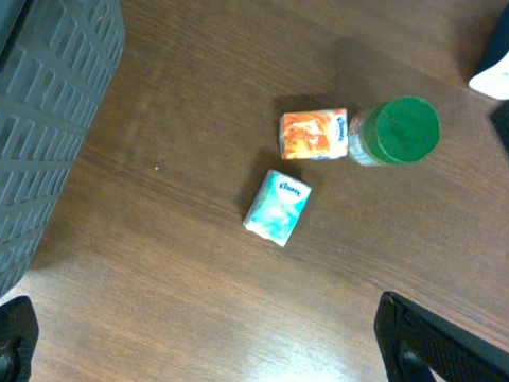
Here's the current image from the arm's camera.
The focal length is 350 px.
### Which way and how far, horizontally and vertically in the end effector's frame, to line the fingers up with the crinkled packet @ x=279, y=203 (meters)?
Right 0.079 m, down 0.111 m.

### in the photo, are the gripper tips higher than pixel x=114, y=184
No.

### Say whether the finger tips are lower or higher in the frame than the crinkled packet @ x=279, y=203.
Lower.

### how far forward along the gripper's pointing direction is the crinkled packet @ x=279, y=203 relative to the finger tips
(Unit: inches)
Roughly 10.8 in.

